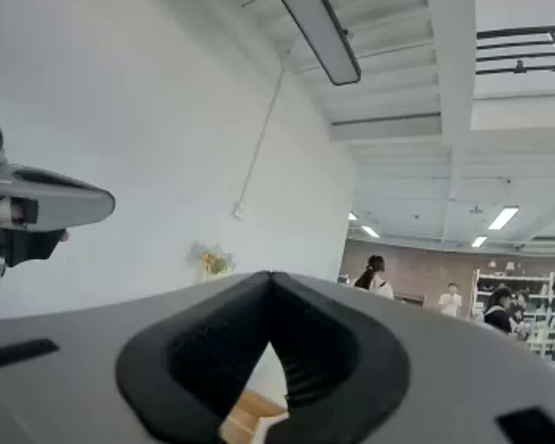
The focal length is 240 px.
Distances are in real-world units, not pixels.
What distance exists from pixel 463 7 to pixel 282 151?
1507 mm

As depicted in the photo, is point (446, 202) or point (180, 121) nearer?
point (180, 121)

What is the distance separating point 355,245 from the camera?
19.758 feet

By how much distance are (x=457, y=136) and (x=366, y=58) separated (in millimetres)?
1051

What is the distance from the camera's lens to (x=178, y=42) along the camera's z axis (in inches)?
37.57

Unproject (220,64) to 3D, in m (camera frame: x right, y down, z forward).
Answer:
(-0.348, -0.918, 1.194)

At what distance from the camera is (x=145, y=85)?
35.19 inches

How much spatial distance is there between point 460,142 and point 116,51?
101.14 inches

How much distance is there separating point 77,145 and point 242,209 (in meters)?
0.974

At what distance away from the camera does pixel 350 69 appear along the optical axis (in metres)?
1.182

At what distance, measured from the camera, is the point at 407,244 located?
200.87 inches

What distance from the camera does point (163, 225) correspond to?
1.131 m

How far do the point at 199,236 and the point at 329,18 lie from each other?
1342 millimetres

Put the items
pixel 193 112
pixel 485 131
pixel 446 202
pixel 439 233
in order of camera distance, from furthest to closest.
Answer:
pixel 439 233, pixel 446 202, pixel 485 131, pixel 193 112

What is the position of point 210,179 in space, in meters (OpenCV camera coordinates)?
(-0.379, -0.233, 1.316)

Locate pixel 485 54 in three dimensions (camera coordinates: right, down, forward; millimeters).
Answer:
(1694, -1191, 1235)

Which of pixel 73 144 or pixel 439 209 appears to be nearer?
pixel 73 144

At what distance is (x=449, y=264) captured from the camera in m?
4.790

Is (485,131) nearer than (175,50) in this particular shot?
No

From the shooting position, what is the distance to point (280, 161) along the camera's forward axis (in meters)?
1.810

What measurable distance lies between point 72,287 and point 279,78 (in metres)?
1.841

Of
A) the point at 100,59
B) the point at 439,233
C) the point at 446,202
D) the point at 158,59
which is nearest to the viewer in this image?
the point at 100,59

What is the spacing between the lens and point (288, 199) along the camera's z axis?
1.969 m
